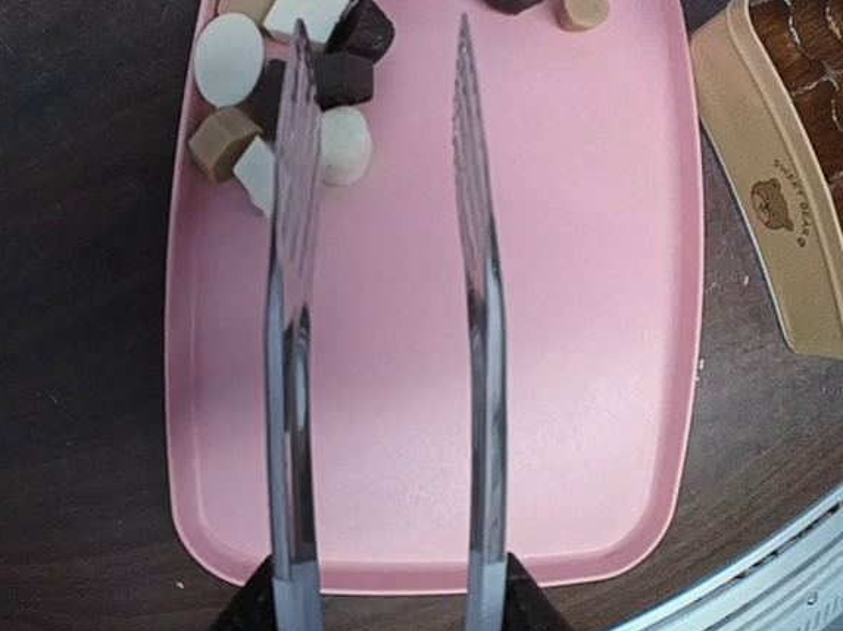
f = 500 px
In 3D, how far are the fingertips from the chocolate at pixel column 367, row 33 (centimetres)? No need to be exact.
17 centimeters
image from the wrist: is it up or down to get on the pink tray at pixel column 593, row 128
up
Is the pink tray left or right of the robot hand?
right
how far do the fingers have to go forward to get to the pink tray
Answer in centimetres. No need to be exact.
15 centimeters
